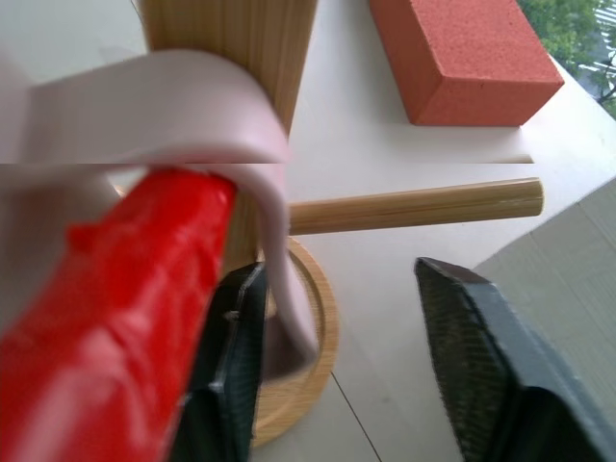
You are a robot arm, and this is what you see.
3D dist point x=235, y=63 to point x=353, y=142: 8.9 inches
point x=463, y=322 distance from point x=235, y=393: 1.7 inches
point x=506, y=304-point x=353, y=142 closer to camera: point x=506, y=304
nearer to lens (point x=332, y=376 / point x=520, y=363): point x=520, y=363
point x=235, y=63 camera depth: 2.7 inches
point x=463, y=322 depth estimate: 2.7 inches
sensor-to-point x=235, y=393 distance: 2.5 inches
